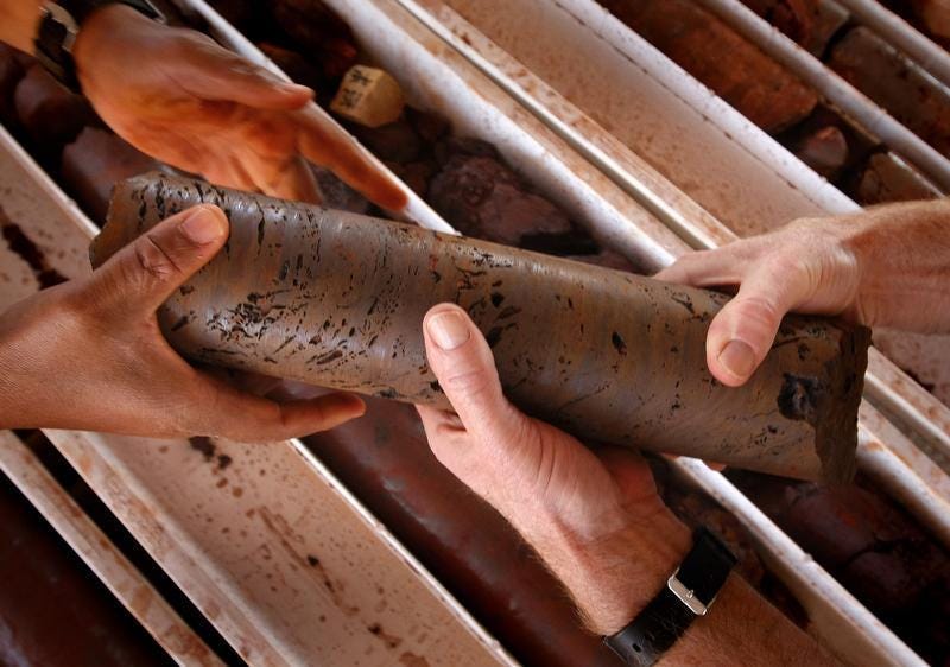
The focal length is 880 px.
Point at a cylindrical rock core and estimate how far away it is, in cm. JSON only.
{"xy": [525, 322], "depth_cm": 34.8}
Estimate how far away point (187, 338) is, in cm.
34.9
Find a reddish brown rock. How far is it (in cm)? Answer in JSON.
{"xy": [493, 202], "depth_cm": 54.5}
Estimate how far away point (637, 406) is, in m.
0.360
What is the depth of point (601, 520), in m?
0.389
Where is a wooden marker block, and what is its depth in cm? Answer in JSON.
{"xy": [368, 97], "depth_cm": 55.5}
